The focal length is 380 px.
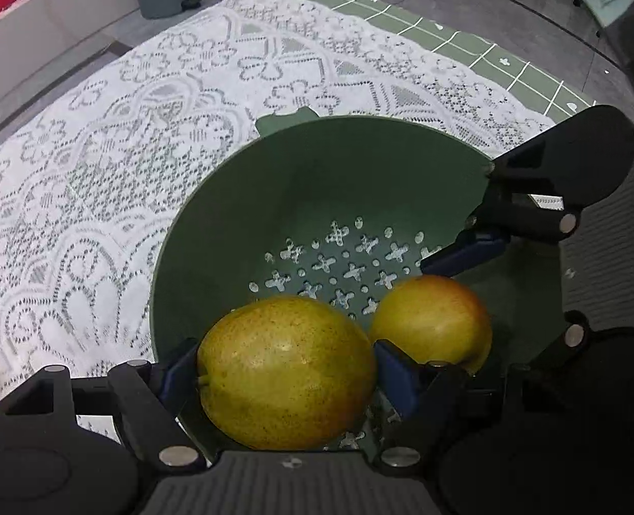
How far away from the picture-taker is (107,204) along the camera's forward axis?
26.5 cm

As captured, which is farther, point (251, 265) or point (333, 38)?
point (333, 38)

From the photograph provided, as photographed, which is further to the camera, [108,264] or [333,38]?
[333,38]

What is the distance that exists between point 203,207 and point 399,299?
0.102 m

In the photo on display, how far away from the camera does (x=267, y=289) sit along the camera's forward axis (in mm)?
225

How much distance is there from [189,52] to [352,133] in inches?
11.26

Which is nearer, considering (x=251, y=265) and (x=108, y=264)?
(x=251, y=265)

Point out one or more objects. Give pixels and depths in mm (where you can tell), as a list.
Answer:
- deep green colander (239, 201): 190 mm
- large yellow-green pear (286, 372): 114 mm
- bench (96, 180): 276 mm
- smaller yellow-and-red pear (434, 318): 157 mm
- white lace cloth (35, 222)

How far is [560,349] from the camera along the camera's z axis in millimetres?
97

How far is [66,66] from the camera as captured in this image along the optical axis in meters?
1.063

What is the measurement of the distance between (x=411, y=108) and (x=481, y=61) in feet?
0.506

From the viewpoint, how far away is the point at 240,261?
0.207 meters

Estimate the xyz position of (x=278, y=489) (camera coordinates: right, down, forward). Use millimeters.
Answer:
(-6, 37, 53)

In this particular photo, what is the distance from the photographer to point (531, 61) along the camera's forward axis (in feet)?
3.697

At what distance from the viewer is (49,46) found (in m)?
1.030

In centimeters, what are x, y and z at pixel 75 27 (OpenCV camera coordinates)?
(-94.1, -92.4, 106.8)

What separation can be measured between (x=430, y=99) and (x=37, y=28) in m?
1.488

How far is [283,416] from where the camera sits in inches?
4.44
